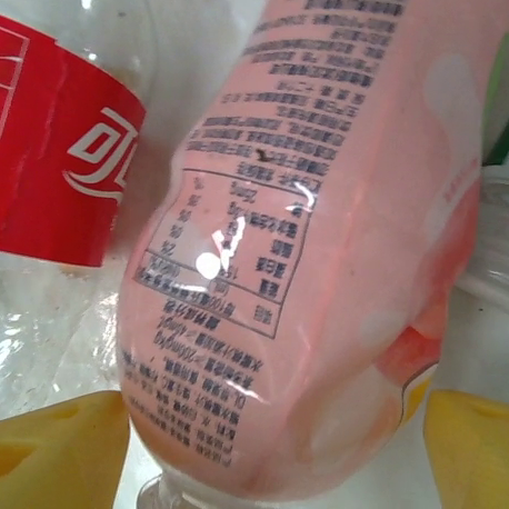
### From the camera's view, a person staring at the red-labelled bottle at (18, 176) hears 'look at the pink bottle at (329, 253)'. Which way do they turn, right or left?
right

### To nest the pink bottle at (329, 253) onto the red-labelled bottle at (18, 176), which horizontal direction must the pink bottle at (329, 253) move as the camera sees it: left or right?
left

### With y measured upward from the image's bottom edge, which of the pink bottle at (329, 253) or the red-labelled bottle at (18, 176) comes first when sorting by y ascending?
the pink bottle

